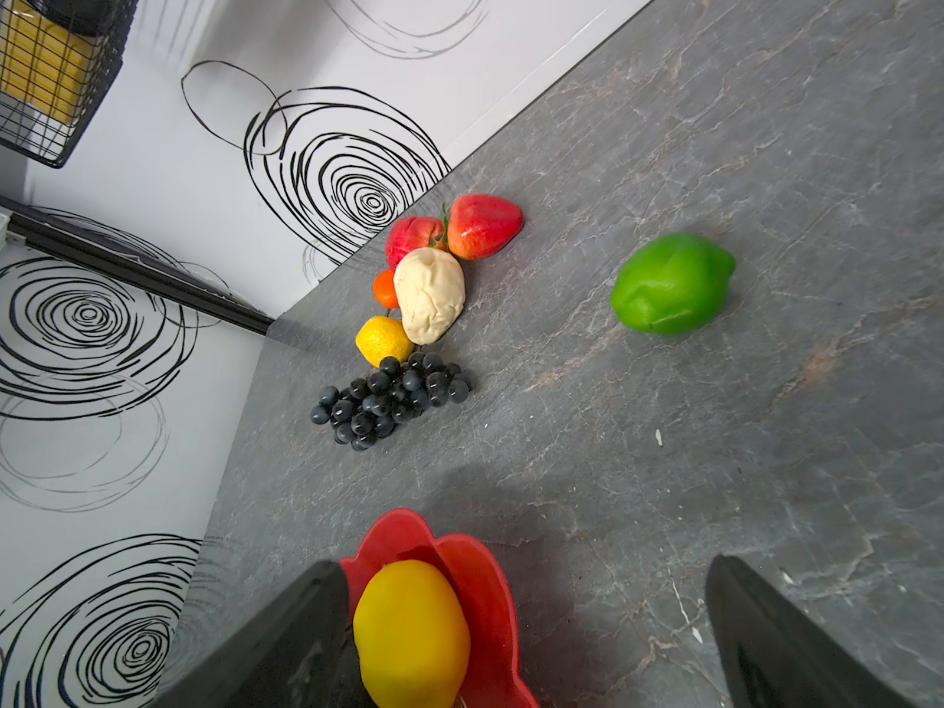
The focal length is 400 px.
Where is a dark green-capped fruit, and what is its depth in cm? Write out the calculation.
Pixel: (669, 291)
Endpoints: (621, 269), (726, 299)
Span in pixels = √((726 - 621)² + (299 - 269)²) = 109 px
Actual span ≈ 5.8 cm
Distance from the camera = focal length × actual span / span in pixels = 400 × 5.8 / 109 = 21.3 cm
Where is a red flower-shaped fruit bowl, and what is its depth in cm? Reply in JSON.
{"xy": [398, 539], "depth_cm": 27.8}
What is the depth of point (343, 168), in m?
0.587
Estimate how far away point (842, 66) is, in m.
0.238
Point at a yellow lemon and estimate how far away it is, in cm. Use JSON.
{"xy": [410, 625], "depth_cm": 22.7}
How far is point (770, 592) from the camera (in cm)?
7.9
